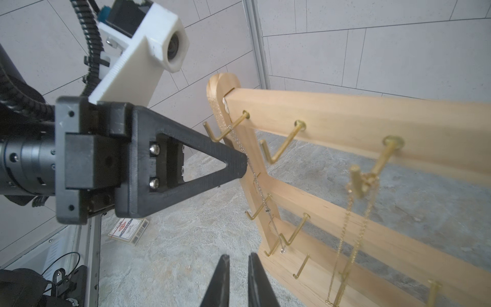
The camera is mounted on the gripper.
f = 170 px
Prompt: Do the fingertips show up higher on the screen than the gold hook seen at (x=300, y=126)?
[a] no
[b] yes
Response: a

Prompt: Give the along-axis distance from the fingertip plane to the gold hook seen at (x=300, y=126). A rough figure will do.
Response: 0.03 m

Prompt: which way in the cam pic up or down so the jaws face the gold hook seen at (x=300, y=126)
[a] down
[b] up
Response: b

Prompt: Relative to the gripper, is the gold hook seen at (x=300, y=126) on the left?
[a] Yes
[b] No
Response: b

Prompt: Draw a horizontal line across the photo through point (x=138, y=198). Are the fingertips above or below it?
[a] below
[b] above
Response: a

